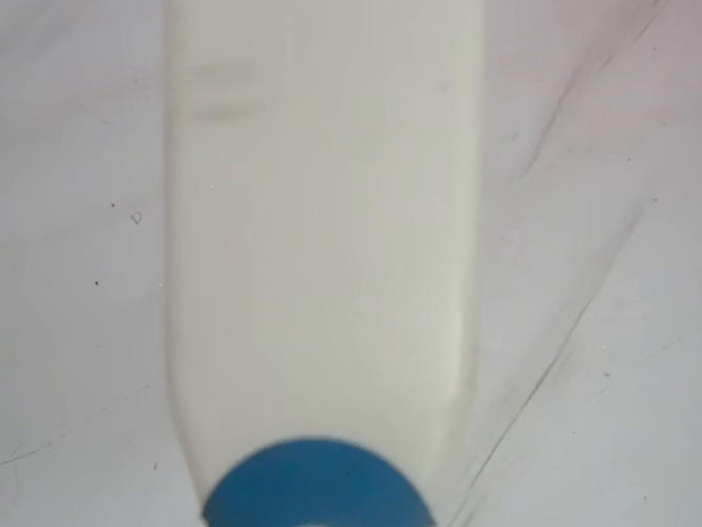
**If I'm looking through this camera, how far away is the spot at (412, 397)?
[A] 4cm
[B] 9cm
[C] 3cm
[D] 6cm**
D

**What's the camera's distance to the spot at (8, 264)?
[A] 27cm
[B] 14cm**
A

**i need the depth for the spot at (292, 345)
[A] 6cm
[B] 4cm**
A

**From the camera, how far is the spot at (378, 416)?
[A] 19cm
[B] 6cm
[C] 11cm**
B

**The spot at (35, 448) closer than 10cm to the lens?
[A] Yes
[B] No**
B

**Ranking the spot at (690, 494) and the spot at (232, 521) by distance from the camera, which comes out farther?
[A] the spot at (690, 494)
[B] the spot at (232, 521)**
A

